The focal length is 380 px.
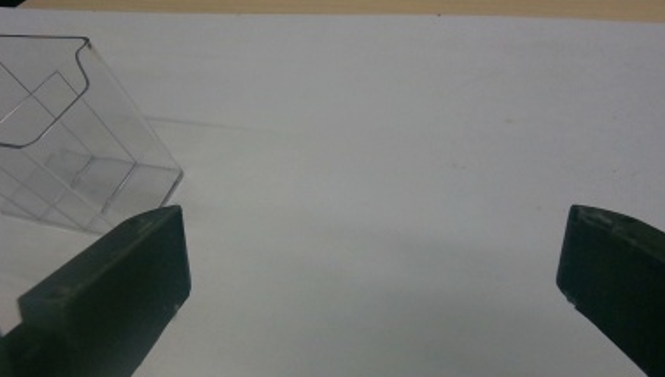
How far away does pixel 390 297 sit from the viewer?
0.190 m

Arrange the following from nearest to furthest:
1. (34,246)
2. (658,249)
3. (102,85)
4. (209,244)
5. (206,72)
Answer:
1. (658,249)
2. (102,85)
3. (209,244)
4. (34,246)
5. (206,72)

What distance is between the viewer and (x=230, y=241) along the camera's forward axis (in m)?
0.226

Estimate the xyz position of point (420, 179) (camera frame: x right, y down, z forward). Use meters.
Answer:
(0.053, -0.005, 0.230)

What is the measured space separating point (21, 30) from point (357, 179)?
1.563 feet

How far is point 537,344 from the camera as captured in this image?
6.56 inches

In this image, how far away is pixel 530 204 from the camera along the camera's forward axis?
208 millimetres

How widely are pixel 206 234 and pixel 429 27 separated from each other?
0.244 m

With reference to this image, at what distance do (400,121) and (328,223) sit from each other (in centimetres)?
9.1

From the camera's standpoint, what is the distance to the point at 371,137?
0.257 metres

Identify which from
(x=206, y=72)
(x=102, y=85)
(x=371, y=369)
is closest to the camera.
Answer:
(x=371, y=369)

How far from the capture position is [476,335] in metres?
0.173

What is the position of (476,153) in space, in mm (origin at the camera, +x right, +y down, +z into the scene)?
(89, -22, 235)

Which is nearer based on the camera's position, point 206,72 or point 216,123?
point 216,123

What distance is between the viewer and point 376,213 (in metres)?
0.221

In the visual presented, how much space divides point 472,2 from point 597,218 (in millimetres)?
361

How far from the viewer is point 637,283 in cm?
6.4

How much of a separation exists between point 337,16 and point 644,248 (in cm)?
34.0

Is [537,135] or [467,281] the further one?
[537,135]

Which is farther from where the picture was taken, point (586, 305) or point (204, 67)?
point (204, 67)

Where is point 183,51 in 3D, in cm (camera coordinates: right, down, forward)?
(-14.2, -13.0, 36.5)

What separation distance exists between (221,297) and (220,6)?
0.376m

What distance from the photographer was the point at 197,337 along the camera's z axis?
19.4 cm
